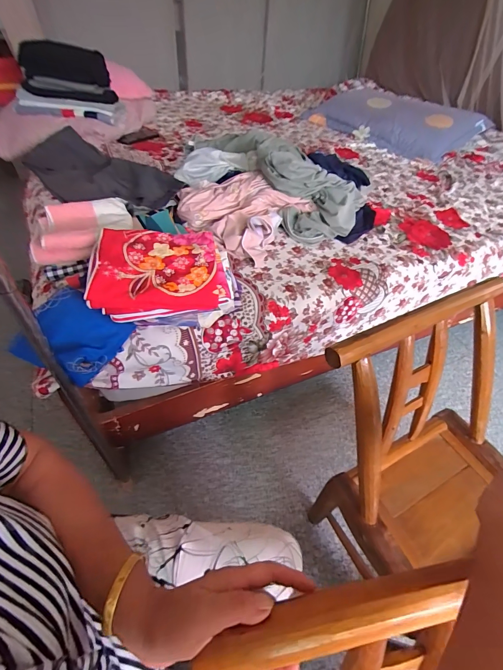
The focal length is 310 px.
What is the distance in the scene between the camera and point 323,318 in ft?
2.411

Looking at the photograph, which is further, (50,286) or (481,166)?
(481,166)

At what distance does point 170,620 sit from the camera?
0.237 meters

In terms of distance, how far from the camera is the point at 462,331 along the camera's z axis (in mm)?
1264

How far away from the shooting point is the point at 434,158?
1.250 metres

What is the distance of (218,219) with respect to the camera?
0.791 metres

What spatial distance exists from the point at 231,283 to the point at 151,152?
2.451 feet

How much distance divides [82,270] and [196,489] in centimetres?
62.3

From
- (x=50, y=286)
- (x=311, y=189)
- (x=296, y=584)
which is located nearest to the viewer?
(x=296, y=584)

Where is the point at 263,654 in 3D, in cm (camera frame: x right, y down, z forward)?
(0.9, 23.8, 23.4)

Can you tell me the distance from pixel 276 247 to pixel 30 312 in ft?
1.869

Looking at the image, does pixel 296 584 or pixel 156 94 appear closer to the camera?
pixel 296 584

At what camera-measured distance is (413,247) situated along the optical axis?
84.8cm

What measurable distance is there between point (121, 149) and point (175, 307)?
2.719 feet

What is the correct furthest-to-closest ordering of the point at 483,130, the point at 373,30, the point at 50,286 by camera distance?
the point at 373,30 > the point at 483,130 > the point at 50,286

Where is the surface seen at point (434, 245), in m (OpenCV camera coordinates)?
(0.506, -0.247, 0.870)

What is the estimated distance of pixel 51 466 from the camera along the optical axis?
325 mm

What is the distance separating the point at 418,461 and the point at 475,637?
1.730 ft

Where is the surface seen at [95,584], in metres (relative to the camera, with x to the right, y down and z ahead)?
(-0.134, 0.214, 0.269)

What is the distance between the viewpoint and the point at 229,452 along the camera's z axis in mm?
927

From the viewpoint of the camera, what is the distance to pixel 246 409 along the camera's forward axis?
102.1 centimetres

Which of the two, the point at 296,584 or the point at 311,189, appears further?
the point at 311,189

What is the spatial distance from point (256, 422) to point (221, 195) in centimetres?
67.1
